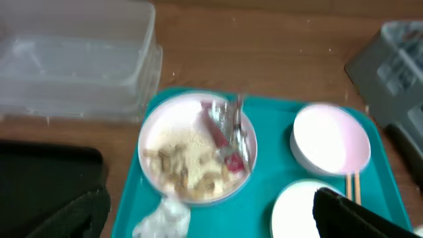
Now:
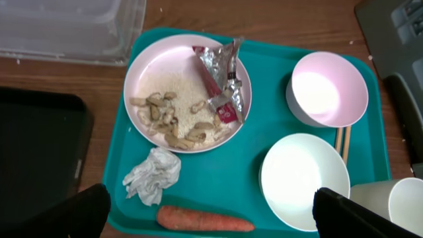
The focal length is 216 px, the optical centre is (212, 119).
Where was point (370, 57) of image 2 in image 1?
[366, 107]
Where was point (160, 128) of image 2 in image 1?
[171, 179]
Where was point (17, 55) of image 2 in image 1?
[48, 114]
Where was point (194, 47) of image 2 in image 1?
[203, 103]
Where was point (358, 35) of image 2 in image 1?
[351, 88]
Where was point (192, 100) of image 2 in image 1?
[201, 151]
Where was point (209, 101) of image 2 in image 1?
[217, 152]
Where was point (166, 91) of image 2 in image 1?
[176, 143]
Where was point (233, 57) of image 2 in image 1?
[238, 111]
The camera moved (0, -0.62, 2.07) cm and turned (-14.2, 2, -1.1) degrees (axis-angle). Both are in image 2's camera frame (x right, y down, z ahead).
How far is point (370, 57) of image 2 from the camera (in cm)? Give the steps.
Match in image 1: (366, 107)
Lens distortion: small
Without the rotation = (366, 107) rotated by (14.2, -2, 1.1) degrees = (362, 55)
Disparity in x = 362 - 370 = -8 px, too small to triangulate
Estimated depth ≈ 39.9 cm
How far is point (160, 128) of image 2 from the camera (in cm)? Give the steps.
Match in image 1: (171, 179)
Lens distortion: small
Without the rotation = (171, 179) rotated by (14.2, -2, 1.1) degrees = (164, 123)
Disparity in y = 123 - 128 = -5 px, too small to triangulate
Estimated depth ≈ 29.9 cm
